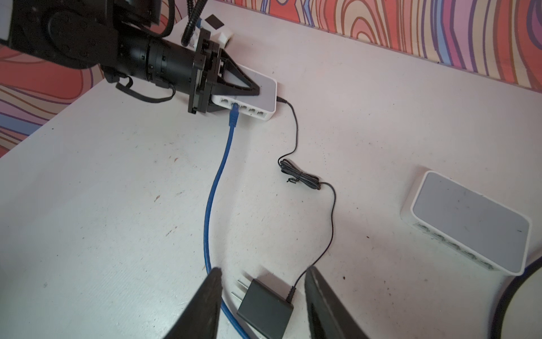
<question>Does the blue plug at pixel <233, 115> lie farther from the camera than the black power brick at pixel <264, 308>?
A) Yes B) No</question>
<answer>A) Yes</answer>
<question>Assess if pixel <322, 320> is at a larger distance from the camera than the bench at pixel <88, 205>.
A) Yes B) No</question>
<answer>B) No</answer>
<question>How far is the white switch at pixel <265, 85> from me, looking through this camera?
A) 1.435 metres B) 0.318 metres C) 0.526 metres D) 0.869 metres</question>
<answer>B) 0.318 metres</answer>
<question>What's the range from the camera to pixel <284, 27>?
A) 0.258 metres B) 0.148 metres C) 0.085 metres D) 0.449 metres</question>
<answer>D) 0.449 metres</answer>
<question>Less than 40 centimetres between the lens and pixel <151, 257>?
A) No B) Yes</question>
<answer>B) Yes</answer>
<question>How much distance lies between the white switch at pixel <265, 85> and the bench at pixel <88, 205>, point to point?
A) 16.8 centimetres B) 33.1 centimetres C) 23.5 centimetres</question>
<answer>B) 33.1 centimetres</answer>
